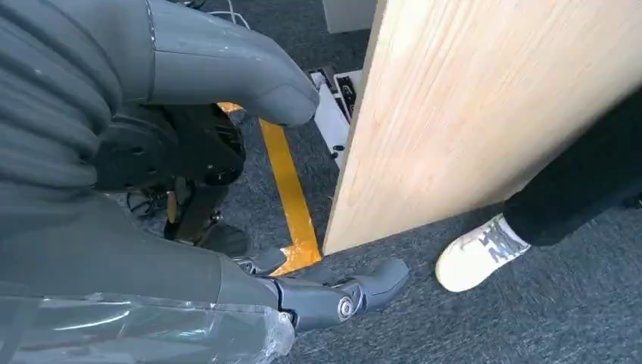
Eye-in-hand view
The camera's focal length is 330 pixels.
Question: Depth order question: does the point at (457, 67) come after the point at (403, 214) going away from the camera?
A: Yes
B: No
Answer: B

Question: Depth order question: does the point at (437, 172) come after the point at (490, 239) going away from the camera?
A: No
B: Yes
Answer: A

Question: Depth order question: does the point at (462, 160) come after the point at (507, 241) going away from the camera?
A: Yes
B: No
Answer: B

